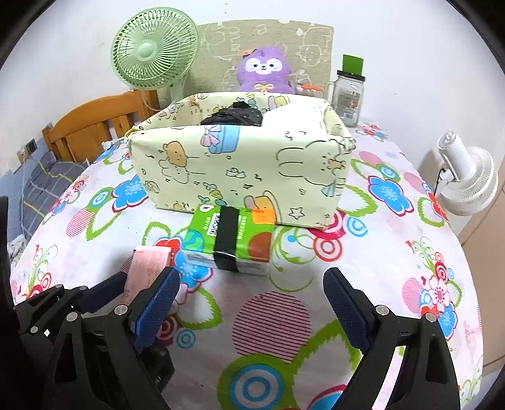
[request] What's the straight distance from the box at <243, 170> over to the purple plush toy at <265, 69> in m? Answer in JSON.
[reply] {"answer_m": 0.393}
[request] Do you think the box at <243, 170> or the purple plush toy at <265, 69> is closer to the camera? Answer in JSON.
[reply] {"answer": "box"}
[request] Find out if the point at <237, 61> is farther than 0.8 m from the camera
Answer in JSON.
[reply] {"answer": false}
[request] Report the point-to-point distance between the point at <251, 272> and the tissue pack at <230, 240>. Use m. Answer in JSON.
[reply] {"answer_m": 0.032}
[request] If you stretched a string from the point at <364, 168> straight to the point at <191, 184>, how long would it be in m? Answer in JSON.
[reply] {"answer_m": 0.261}
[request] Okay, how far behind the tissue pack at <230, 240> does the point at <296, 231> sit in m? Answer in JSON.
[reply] {"answer_m": 0.036}
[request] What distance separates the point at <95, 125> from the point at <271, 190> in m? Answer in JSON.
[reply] {"answer_m": 0.896}
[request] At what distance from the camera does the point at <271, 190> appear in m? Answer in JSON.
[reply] {"answer_m": 0.156}
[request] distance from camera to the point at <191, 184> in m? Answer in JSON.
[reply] {"answer_m": 0.166}
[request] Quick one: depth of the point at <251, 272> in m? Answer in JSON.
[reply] {"answer_m": 0.153}
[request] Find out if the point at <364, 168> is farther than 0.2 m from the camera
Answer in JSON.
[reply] {"answer": true}
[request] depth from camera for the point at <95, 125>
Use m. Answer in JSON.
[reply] {"answer_m": 0.575}
